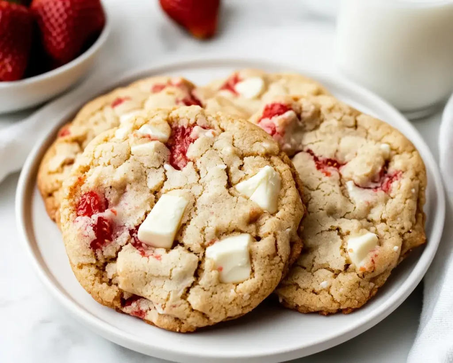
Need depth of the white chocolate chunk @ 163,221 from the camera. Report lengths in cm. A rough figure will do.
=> 27 cm
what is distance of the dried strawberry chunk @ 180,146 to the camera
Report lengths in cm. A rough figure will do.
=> 29 cm
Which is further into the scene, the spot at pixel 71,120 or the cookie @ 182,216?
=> The spot at pixel 71,120
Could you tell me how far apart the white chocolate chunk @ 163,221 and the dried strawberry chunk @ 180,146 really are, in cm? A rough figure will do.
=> 3 cm
